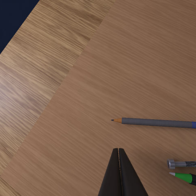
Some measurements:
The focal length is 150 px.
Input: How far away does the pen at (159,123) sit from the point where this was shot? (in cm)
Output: about 17.0 centimeters
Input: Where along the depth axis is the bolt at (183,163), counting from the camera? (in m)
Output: about 0.159 meters
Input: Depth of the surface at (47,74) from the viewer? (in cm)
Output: about 21.2 centimeters
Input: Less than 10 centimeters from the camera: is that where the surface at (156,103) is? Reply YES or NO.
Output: NO
